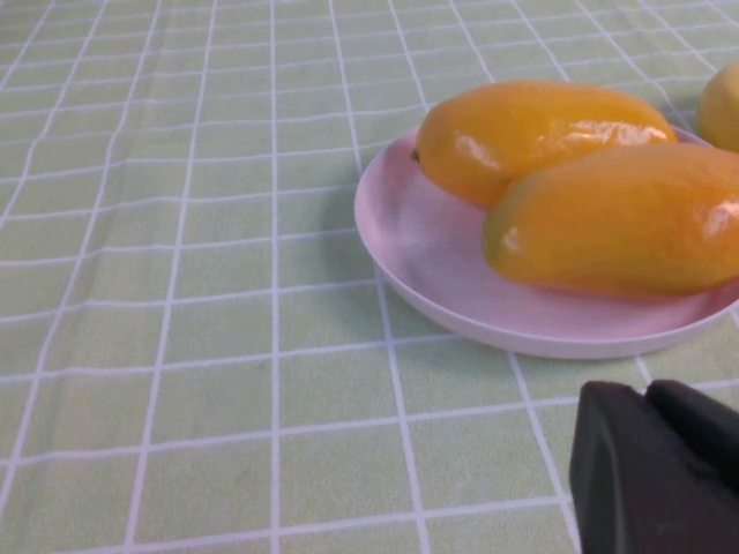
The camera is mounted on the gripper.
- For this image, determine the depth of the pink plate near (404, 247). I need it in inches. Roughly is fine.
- 13 inches
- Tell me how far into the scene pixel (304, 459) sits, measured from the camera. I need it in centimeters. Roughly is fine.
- 26 centimeters
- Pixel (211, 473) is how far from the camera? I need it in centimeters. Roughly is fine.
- 25 centimeters
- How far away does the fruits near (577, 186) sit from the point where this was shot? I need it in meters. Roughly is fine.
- 0.28 meters
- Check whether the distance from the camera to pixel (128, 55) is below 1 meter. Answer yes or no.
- yes
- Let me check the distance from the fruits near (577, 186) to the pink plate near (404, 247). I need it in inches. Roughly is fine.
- 4 inches
